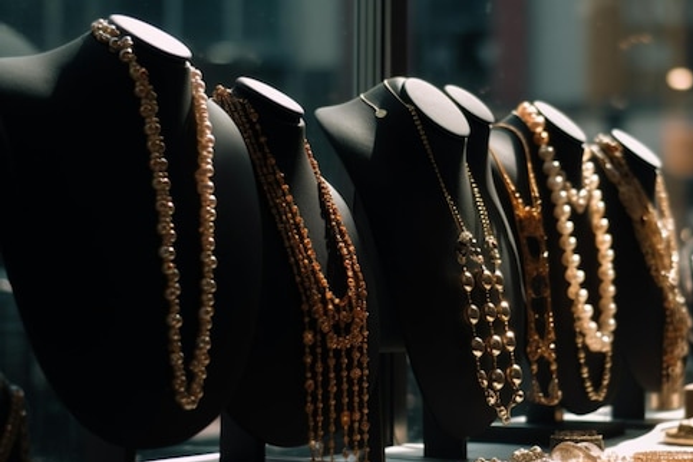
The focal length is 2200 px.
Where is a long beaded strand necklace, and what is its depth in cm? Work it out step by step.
Pixel: (168, 211)
Endpoints: (116, 27), (197, 403)
Apparent size = sqrt((197 - 116)^2 + (403 - 27)^2) = 385 px
Actual size: about 30.7 cm
Distance = focal length * actual size / apparent size = 2200 * 30.7 / 385 = 175.4 cm
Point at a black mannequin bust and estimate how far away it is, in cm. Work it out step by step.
Pixel: (281, 293)
Endpoints: (287, 445), (293, 101)
Apparent size = sqrt((293 - 287)^2 + (445 - 101)^2) = 344 px
Actual size: about 29.0 cm
Distance = focal length * actual size / apparent size = 2200 * 29.0 / 344 = 185.5 cm
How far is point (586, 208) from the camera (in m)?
2.341
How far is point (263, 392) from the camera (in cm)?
183.6
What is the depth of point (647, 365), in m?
2.400
